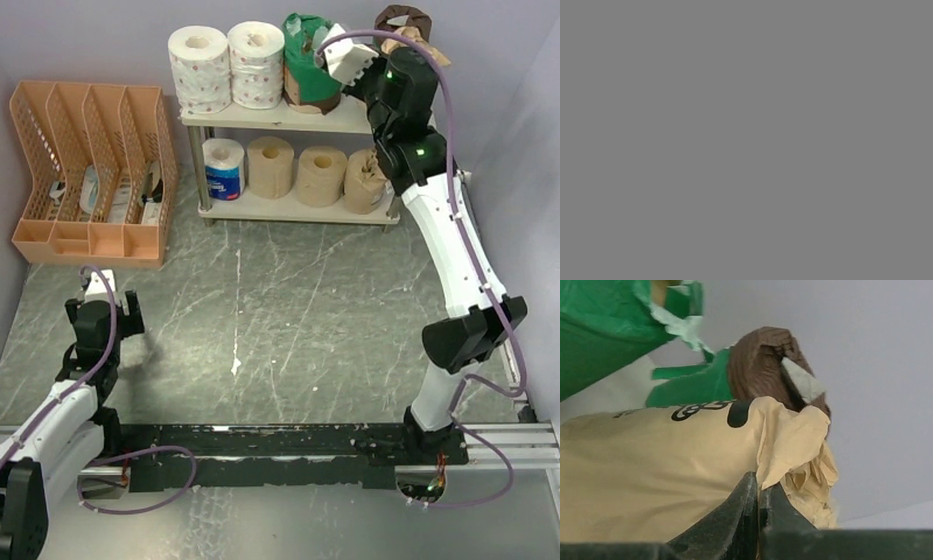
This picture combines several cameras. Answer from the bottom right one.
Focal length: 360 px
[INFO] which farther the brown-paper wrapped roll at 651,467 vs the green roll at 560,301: The brown-paper wrapped roll
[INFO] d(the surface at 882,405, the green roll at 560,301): 36.4 centimeters
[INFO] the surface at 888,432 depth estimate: 43.6 centimeters
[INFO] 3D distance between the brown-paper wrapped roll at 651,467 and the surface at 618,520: 2.8 centimeters
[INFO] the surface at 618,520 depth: 15.9 centimeters
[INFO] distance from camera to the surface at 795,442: 14.1 centimeters
